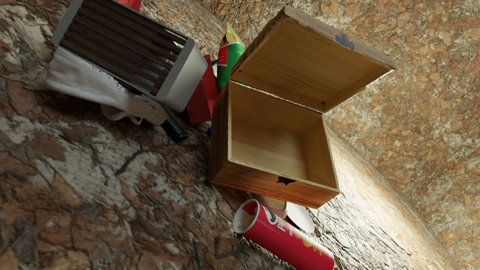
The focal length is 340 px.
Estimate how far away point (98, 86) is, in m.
0.56
